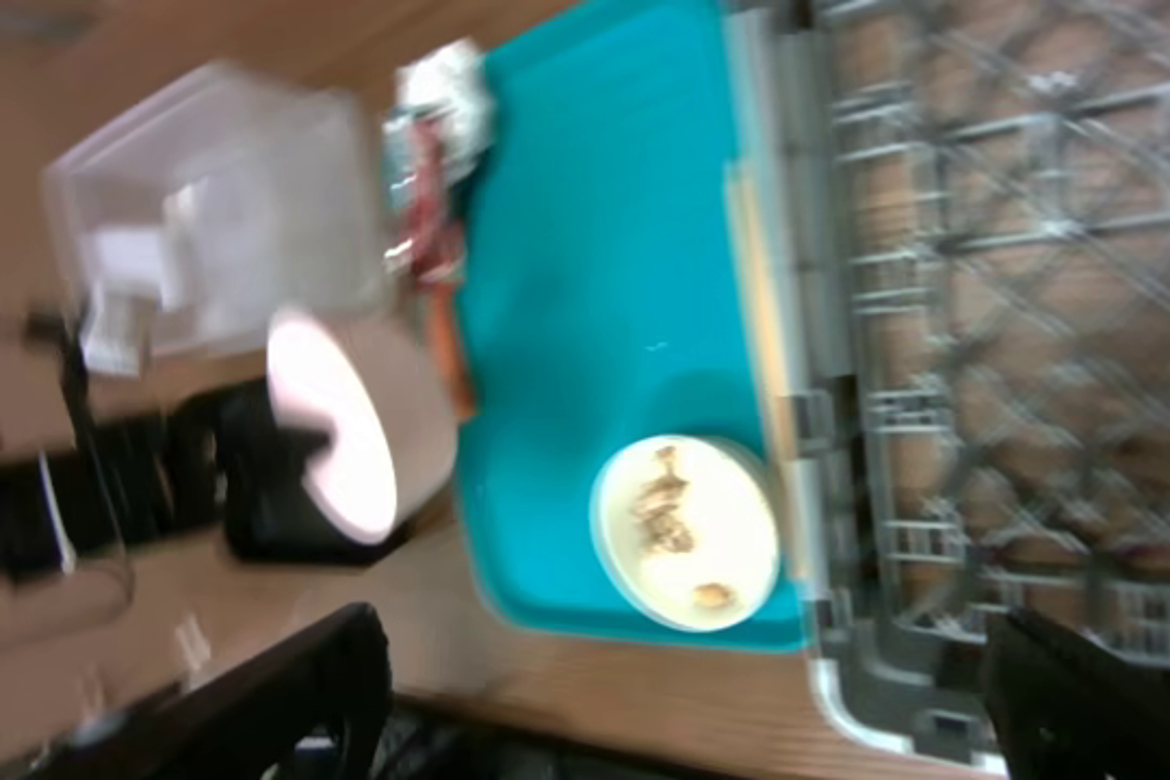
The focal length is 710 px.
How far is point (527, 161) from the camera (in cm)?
48.7
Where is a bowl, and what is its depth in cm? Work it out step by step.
Pixel: (724, 508)
Endpoints: (685, 436), (685, 629)
Size in the image = 629 - 436 = 193 px
Real size ≈ 12.0 cm
Distance = focal length · real size / size in the image = 710 · 12.0 / 193 = 44.1 cm
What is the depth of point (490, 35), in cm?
48.7
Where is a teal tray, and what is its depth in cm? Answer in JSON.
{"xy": [599, 304], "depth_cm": 47.7}
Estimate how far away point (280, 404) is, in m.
0.408
